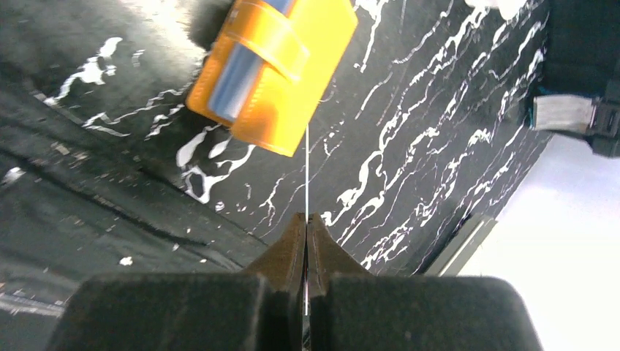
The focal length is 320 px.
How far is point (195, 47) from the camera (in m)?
0.178
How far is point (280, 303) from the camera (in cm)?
4.3
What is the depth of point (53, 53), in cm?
14.3
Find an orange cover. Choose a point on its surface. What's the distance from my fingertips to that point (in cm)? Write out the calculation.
Where the fingertips would meet: pixel (306, 219), depth ≈ 14.9 cm
Orange cover: pixel (300, 42), depth ≈ 16.6 cm
Forward = object depth - fingertip depth = 16.6 - 14.9 = 1.7 cm
Right of the fingertips ≈ -0.4 cm
Down from the fingertips ≈ -9.1 cm
Total distance = sqrt(forward^2 + right^2 + down^2) = sqrt(1.7^2 + (-0.4)^2 + (-9.1)^2) = 9.3 cm
